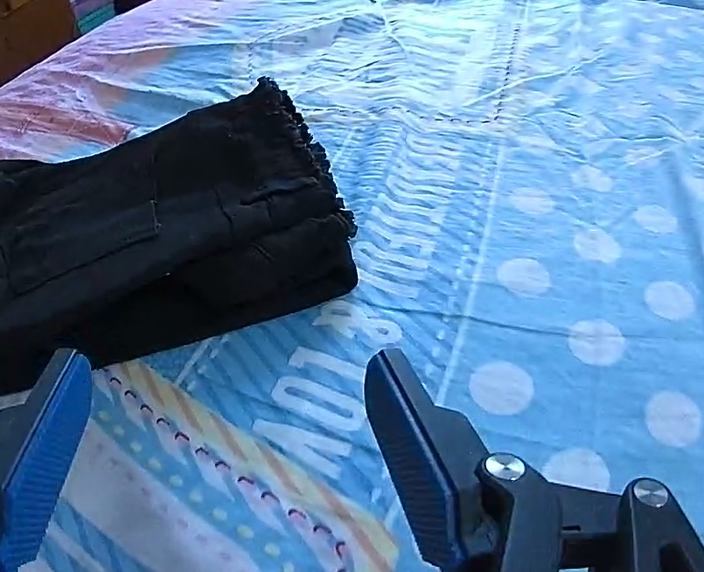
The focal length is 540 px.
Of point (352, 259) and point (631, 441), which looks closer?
point (631, 441)

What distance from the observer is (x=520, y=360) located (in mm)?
252

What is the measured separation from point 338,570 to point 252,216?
0.587ft

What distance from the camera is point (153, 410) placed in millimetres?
250

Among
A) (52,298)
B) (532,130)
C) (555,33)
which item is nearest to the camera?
(52,298)

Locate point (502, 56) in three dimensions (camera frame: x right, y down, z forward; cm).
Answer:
(16.2, -22.2, 49.7)

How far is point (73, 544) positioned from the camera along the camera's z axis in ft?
0.673

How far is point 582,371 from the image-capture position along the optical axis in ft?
0.790

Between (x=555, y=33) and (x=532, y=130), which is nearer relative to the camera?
(x=532, y=130)

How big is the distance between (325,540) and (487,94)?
381 millimetres

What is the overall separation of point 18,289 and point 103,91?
0.321 m

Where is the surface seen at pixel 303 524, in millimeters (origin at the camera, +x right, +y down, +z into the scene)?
(-16, 99, 208)

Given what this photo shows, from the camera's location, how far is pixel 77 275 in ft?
0.870

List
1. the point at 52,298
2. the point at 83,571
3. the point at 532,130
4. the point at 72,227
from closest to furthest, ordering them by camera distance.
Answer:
the point at 83,571 → the point at 52,298 → the point at 72,227 → the point at 532,130

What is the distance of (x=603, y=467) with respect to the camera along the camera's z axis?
20.6cm

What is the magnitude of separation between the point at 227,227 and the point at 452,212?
0.145 metres

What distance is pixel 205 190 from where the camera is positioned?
0.323m

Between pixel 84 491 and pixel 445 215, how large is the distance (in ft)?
0.843

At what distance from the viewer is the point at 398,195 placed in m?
0.352

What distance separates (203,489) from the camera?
0.220 m

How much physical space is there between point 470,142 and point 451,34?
0.749 feet

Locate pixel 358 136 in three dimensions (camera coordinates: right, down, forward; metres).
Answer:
(0.008, -0.115, 0.409)

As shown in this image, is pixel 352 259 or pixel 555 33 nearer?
pixel 352 259
